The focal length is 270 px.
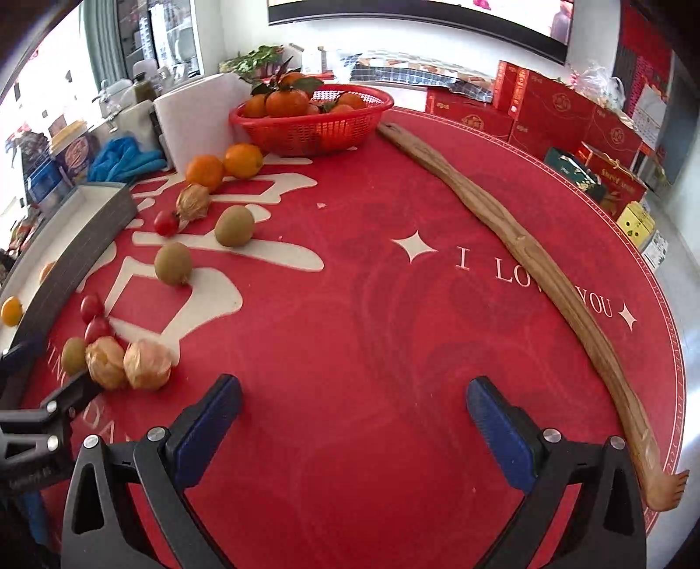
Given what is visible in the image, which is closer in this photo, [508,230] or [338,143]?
[508,230]

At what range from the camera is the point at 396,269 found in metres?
0.15

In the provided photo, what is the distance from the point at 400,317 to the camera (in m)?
0.13

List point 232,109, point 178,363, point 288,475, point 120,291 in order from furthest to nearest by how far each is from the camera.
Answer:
1. point 232,109
2. point 120,291
3. point 178,363
4. point 288,475

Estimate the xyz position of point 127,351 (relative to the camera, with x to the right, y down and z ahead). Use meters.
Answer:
(-0.108, 0.025, 0.095)

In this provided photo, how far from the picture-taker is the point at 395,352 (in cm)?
12.3

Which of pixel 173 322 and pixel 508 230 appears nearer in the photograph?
pixel 173 322

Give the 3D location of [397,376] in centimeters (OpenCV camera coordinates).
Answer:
(2.0, 3.4, 11.6)

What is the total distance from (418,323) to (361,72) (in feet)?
4.92

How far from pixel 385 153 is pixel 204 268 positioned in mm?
196

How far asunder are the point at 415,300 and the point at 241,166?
17.8cm

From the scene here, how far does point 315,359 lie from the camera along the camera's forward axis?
121mm

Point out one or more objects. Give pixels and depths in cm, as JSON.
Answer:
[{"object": "long curved wooden stick", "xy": [525, 258], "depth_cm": 14.8}, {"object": "round table", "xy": [372, 307], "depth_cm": 13.7}]

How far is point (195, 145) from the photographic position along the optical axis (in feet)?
0.65

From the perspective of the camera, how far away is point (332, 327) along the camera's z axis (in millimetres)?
130

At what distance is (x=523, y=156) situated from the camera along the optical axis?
0.27 metres

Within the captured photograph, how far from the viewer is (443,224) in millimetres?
175

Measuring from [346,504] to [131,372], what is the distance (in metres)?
0.11
